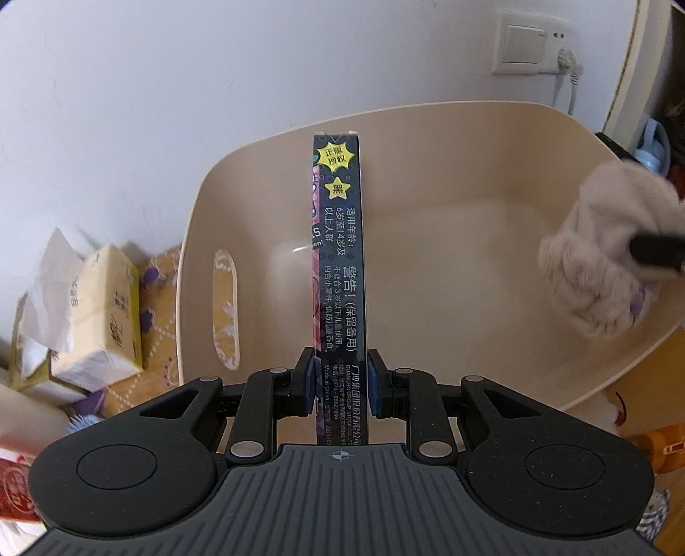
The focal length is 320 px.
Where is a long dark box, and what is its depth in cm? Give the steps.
Pixel: (336, 182)
Endpoints: (313, 290), (363, 288)
Size in the image = √((363 - 313)² + (290 - 288)²) = 50 px
Real size ≈ 2.1 cm
Distance from the camera = focal length × real size / size in the image = 320 × 2.1 / 50 = 13.4 cm
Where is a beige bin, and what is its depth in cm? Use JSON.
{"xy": [465, 186], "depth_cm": 26.3}
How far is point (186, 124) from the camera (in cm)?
22.8
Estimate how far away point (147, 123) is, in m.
0.21
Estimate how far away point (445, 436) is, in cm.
6.4
